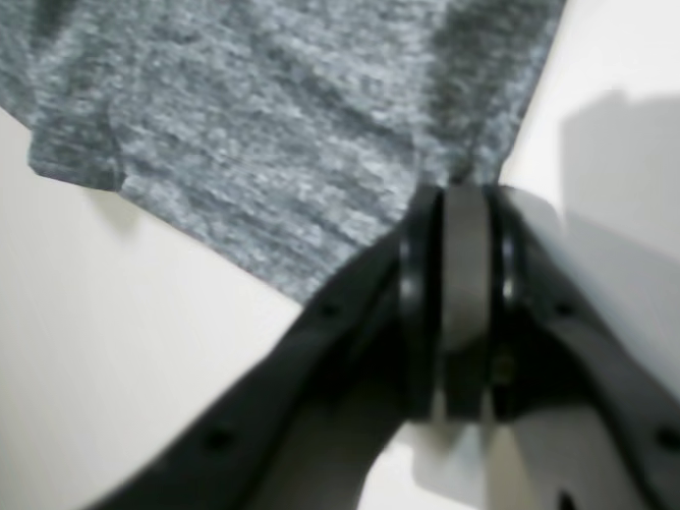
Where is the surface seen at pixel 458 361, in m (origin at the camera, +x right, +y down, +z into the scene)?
(0.020, 0.018, 0.092)

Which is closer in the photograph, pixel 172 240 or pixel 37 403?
pixel 172 240

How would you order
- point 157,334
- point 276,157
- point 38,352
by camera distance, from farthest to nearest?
point 38,352 → point 157,334 → point 276,157

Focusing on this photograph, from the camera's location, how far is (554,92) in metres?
0.098

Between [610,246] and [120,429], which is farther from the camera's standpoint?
[120,429]

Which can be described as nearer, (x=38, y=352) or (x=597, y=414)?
(x=597, y=414)

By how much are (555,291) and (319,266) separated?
0.083 meters

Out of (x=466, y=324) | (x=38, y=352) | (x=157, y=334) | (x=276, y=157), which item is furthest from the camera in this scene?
(x=38, y=352)

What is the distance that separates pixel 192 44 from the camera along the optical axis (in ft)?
0.576

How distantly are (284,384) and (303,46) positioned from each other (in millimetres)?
96

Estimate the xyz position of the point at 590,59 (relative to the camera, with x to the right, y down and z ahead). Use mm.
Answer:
(44, -35, 92)

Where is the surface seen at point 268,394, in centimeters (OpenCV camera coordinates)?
(-0.8, 1.7, 7.2)

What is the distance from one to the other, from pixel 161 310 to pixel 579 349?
7.57 inches

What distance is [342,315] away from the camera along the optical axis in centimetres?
8.7

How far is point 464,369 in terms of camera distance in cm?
9.2

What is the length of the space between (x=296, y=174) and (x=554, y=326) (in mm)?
96

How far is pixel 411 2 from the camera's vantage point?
11.6 centimetres

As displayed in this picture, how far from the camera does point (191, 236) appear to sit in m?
0.199

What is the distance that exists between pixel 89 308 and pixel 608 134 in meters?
0.257

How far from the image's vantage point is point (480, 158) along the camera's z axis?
10.7 centimetres

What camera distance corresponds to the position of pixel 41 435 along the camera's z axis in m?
0.394

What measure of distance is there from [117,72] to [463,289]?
0.165m

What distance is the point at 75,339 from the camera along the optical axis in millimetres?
308
